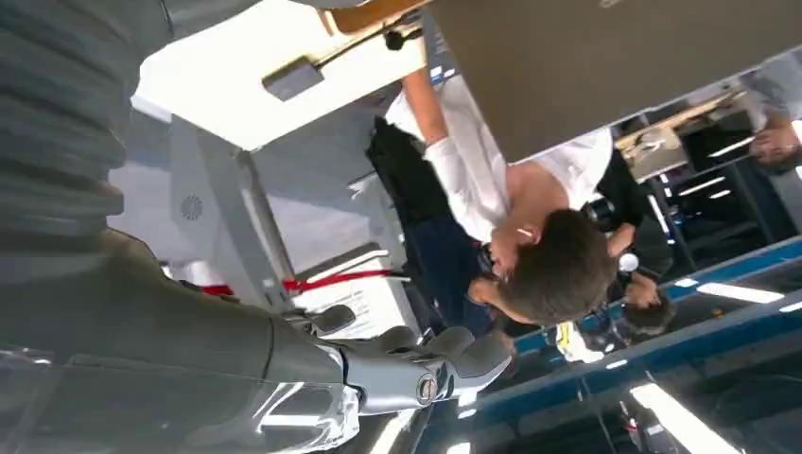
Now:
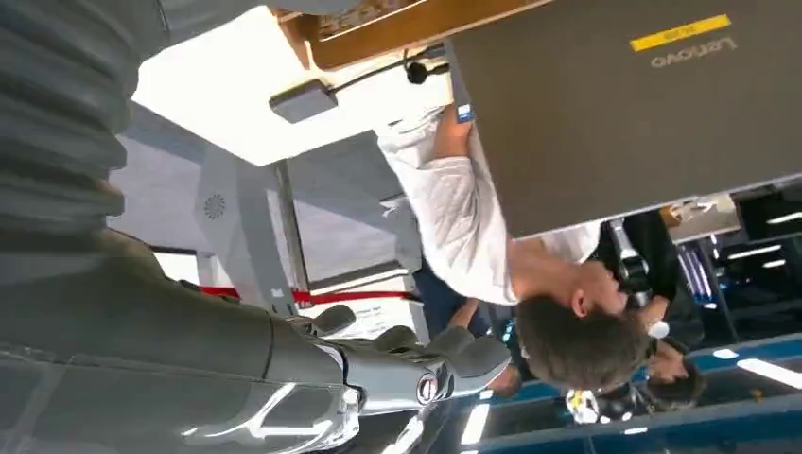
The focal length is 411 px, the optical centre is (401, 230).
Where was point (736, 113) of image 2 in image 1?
[672, 38]
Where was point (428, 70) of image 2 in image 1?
[404, 36]
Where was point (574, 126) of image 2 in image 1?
[545, 64]
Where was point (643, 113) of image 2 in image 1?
[600, 47]
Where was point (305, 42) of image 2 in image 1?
[327, 12]
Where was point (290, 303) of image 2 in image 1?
[282, 291]
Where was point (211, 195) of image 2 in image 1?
[185, 197]
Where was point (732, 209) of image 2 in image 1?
[677, 145]
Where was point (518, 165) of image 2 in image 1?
[504, 103]
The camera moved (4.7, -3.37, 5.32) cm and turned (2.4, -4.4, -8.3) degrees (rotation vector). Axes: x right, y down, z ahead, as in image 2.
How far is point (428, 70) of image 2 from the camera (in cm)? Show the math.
Match in image 1: (404, 36)
Lens distortion: small
With the camera's turn undone = (404, 36) rotated by (-2.4, 4.4, 8.3) degrees = (462, 60)
Disparity in x = 462 - 428 = 34 px
Pixels from centre = 462 - 401 = 61 px
Depth = (focal length * move right - pixels from centre * move ahead) / disparity = (411 * 4.7 - 61 * 5.32) / 34 = (1931.7 - 324.52) / 34 = 1607.18 / 34 = 47.3 cm
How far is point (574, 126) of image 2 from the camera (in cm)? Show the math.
Match in image 1: (545, 64)
Lens distortion: small
With the camera's turn undone = (545, 64) rotated by (-2.4, 4.4, 8.3) degrees = (601, 104)
Disparity in x = 601 - 574 = 27 px
Pixels from centre = 601 - 401 = 200 px
Depth = (focal length * move right - pixels from centre * move ahead) / disparity = (411 * 4.7 - 200 * 5.32) / 27 = (1931.7 - 1064) / 27 = 867.7 / 27 = 32.1 cm
